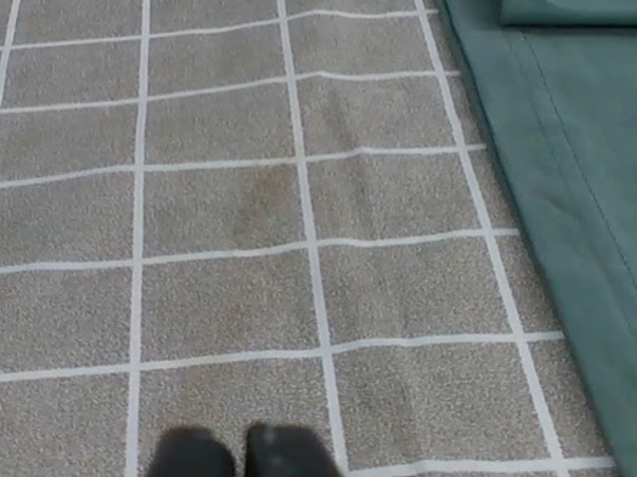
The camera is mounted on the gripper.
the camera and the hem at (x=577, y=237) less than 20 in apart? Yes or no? Yes.
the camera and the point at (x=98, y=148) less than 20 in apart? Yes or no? Yes.
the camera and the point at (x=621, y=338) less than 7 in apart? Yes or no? No.
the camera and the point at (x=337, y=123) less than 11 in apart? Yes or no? No.
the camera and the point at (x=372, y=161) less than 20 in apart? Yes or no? Yes.
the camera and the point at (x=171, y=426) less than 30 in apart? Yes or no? Yes.
